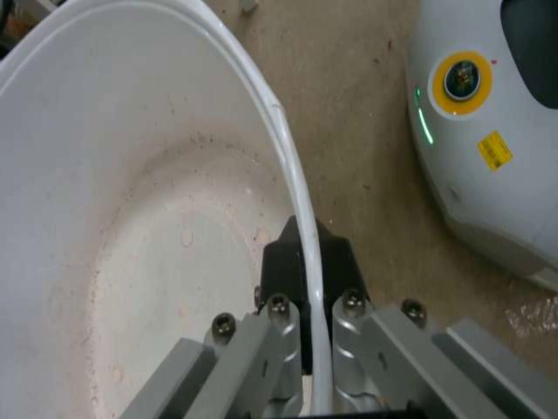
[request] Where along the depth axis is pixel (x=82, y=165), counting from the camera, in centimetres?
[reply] roughly 21.1 cm
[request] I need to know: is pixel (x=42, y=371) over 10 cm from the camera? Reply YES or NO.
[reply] YES
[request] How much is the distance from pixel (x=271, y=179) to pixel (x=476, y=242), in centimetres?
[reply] roughly 55.9 cm
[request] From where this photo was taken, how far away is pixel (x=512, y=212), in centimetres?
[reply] roughly 43.7 cm
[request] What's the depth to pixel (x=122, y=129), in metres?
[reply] roughly 0.208 m
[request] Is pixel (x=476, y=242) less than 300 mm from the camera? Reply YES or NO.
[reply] NO
